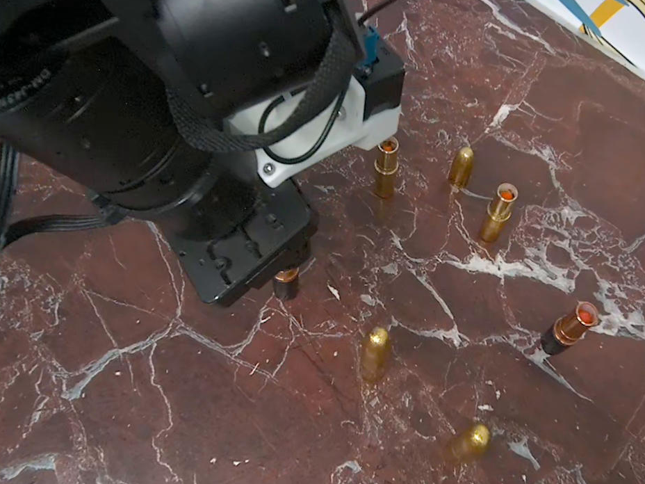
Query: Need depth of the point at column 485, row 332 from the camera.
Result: 354 mm
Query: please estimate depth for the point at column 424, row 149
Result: 442 mm
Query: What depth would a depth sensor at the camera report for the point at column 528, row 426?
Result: 319 mm
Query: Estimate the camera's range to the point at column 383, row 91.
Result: 250 mm
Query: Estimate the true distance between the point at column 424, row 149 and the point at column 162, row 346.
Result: 271 mm
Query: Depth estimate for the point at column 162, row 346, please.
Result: 369 mm
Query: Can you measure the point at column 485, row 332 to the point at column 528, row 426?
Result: 73 mm
